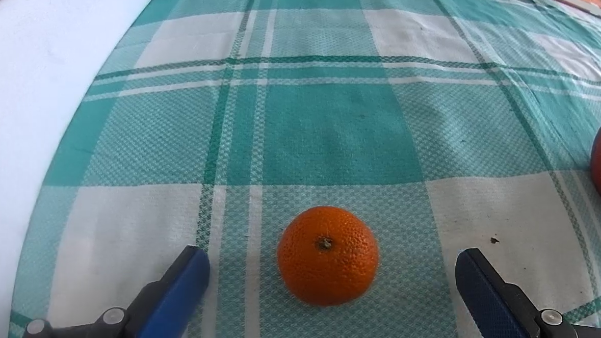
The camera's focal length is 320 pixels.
the orange at <328, 251> width estimate (centimetres) = 3.3
